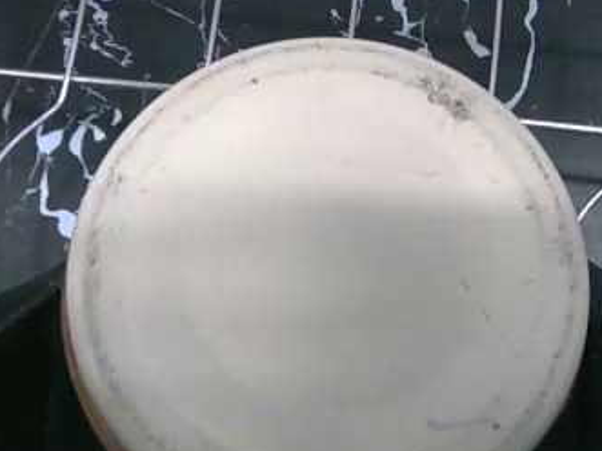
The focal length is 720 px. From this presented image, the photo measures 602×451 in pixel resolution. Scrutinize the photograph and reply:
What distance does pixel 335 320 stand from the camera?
8.8 centimetres

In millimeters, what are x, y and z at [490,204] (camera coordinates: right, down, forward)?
(25, -3, 92)

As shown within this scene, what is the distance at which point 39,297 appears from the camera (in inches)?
4.15

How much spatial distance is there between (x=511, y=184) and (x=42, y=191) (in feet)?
0.629

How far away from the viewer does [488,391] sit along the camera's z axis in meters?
0.085

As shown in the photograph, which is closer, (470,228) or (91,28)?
(470,228)

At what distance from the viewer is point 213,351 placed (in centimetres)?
8.8

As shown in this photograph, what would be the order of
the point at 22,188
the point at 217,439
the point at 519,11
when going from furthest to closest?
the point at 22,188
the point at 519,11
the point at 217,439

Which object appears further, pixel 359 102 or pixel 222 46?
pixel 222 46

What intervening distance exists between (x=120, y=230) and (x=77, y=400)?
0.029 metres

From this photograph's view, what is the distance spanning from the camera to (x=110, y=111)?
24.6 cm

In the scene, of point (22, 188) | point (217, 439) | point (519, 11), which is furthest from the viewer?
point (22, 188)

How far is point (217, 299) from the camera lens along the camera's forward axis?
0.294 feet

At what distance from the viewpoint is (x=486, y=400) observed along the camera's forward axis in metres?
0.085

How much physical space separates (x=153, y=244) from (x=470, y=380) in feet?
0.139

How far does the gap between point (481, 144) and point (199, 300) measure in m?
0.042

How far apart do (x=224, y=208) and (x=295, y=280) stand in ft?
0.043

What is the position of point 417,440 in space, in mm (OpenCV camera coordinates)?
(14, 25, 84)

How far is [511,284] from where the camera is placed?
89 mm

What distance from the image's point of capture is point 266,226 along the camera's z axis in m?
0.092

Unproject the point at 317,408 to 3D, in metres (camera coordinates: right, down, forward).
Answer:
(0.002, 0.021, 0.085)

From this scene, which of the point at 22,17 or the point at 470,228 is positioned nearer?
the point at 470,228
